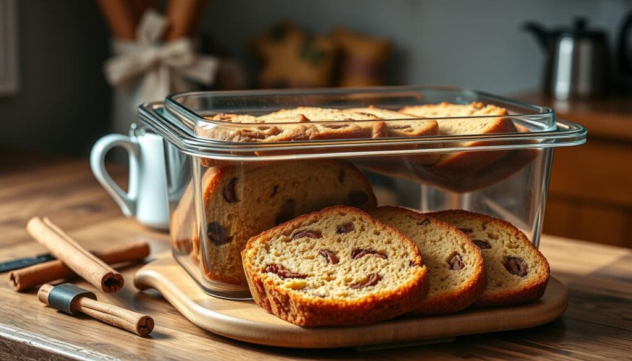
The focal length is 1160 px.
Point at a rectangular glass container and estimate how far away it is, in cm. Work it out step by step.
Location: (338, 169)
Edges: (167, 181), (584, 140)
Size in pixels = √((584 - 167)² + (181 - 140)²) = 419 px
Physical size ≈ 21.1 cm
Distance = focal length · physical size / size in pixels = 1160 · 21.1 / 419 = 58.4 cm
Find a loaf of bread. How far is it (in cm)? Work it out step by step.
Location: (263, 205)
Edges: (174, 241), (357, 170)
Size in pixels = √((357 - 174)² + (241 - 170)²) = 196 px
Physical size ≈ 9.7 cm
Distance = focal length · physical size / size in pixels = 1160 · 9.7 / 196 = 57.4 cm
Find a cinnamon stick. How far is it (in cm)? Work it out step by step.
Location: (66, 273)
Edges: (8, 282), (148, 247)
Size in pixels = √((148 - 8)² + (282 - 247)²) = 144 px
Physical size ≈ 7.8 cm
Distance = focal length · physical size / size in pixels = 1160 · 7.8 / 144 = 62.8 cm
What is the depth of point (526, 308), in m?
0.57
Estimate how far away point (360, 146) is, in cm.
55.2
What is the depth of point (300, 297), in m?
0.53
